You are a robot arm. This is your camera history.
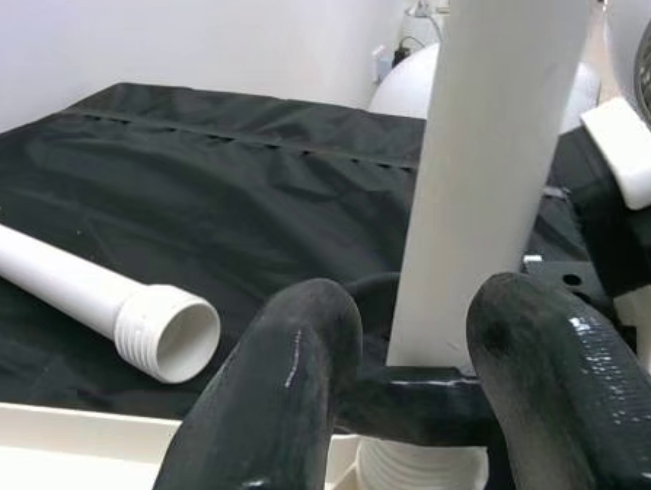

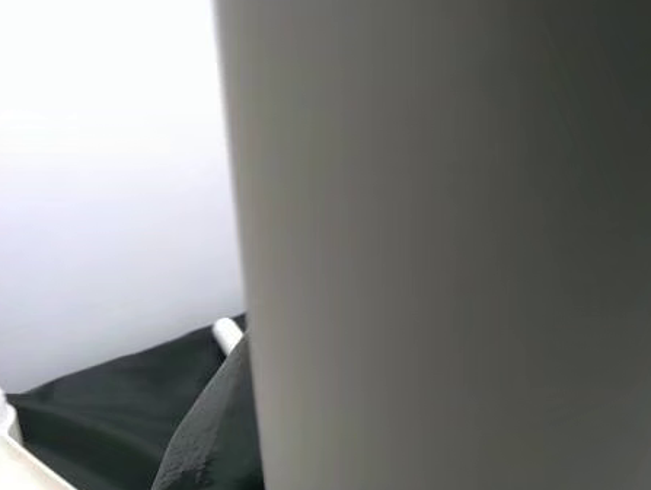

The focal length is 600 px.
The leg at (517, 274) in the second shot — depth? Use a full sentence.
The distance between the lens and the leg at (517, 274) in the second shot is 4.4 cm.
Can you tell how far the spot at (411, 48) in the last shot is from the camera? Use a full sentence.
The camera sees the spot at (411, 48) in the last shot at a depth of 4.2 cm.
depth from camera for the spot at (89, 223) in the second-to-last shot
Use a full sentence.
The estimated depth of the spot at (89, 223) in the second-to-last shot from the camera is 43.4 cm.
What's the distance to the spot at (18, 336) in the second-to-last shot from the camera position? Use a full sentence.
Relative to the camera, the spot at (18, 336) in the second-to-last shot sits at a depth of 33.5 cm.
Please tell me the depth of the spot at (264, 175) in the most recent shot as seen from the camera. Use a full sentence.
By my estimate, the spot at (264, 175) in the most recent shot is 5.3 cm from the camera.
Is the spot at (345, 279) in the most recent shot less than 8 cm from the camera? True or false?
true
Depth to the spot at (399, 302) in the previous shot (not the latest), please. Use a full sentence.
The spot at (399, 302) in the previous shot (not the latest) sits 18.1 cm from the camera.
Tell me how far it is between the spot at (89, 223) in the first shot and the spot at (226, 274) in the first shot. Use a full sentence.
In the real scene, the spot at (89, 223) in the first shot and the spot at (226, 274) in the first shot are separated by 12.9 cm, point to point.
